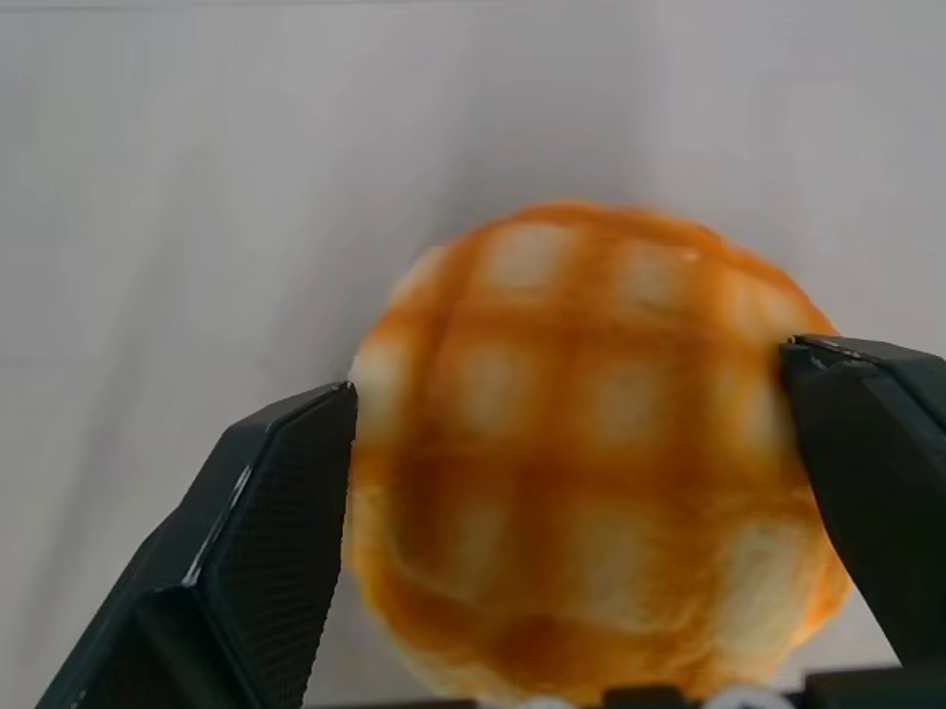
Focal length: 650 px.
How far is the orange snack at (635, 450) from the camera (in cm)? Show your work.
True size ≈ 6.2 cm
Edge pixels: (352, 464), (793, 443)
Size in pixels = √((793 - 352)² + (464 - 443)²) = 441 px
Depth = focal length × true size / size in pixels = 650 × 6.2 / 441 = 9.1 cm
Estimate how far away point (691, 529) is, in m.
0.085
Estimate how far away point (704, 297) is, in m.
0.094
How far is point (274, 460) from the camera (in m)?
0.071
